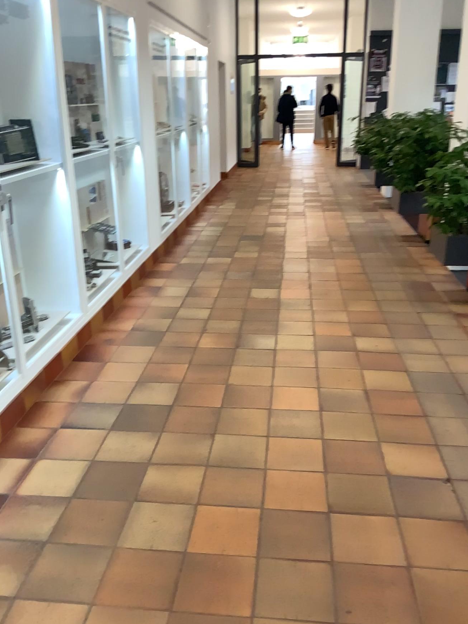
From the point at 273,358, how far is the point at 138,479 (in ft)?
4.30

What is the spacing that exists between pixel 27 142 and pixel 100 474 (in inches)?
75.8

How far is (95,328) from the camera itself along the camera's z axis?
13.0 feet

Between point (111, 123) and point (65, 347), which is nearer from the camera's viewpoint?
point (65, 347)

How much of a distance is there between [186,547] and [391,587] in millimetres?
698

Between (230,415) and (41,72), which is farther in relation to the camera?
(41,72)

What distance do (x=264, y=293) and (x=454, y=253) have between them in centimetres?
149

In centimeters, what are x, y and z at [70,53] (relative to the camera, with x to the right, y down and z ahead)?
(-125, -198, 435)

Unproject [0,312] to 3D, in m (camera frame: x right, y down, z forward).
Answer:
(-1.19, 0.00, 2.93)

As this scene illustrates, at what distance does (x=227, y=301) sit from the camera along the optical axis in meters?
4.44

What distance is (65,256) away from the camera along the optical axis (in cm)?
367

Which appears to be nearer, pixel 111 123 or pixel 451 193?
pixel 451 193

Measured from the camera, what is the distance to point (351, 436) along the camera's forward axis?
8.74 ft

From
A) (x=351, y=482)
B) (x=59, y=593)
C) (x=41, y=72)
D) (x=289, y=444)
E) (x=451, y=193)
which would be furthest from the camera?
(x=451, y=193)

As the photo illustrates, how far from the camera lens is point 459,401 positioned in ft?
9.65

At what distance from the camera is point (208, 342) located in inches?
146

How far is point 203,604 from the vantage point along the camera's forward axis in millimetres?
1806

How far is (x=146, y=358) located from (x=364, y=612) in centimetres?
206

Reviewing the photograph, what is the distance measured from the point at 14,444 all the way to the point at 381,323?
247cm

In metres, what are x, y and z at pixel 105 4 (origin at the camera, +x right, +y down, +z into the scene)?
(-0.92, -2.21, 4.09)

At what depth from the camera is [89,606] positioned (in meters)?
1.81

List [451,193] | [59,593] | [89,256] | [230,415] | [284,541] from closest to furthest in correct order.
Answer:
[59,593]
[284,541]
[230,415]
[451,193]
[89,256]

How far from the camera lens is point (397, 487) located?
2313mm
